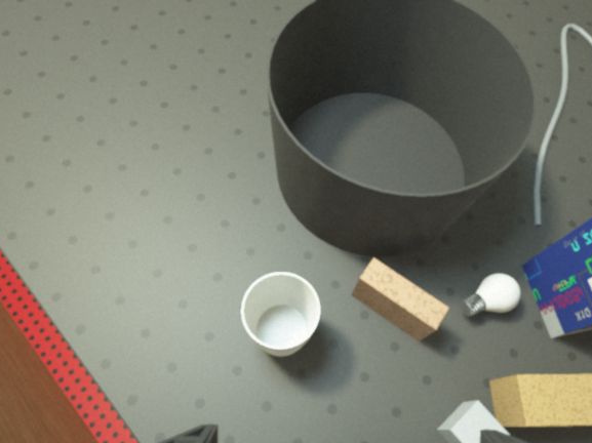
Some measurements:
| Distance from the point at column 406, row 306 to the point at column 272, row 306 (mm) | 124 |
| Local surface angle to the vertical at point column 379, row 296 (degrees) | 1 |
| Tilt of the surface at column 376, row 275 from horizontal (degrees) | 0 |
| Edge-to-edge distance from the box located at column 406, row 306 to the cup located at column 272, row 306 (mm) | 45 |
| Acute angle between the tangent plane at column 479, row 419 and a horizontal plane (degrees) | 0 |
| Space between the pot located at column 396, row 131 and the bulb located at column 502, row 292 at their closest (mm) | 60 |
